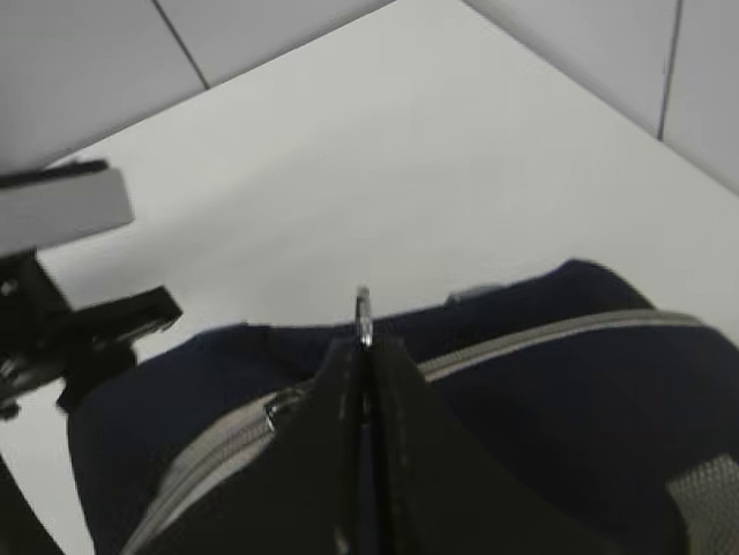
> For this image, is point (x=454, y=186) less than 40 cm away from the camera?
Nope.
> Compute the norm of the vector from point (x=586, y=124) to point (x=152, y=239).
~44.8 cm
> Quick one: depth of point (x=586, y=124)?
Estimated at 53.6 cm.
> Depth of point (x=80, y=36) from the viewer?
Point (x=80, y=36) sits about 64.7 cm away.
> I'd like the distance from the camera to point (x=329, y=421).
Looks like 8.4 cm.
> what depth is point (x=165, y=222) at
Point (x=165, y=222) sits about 60.9 cm away.
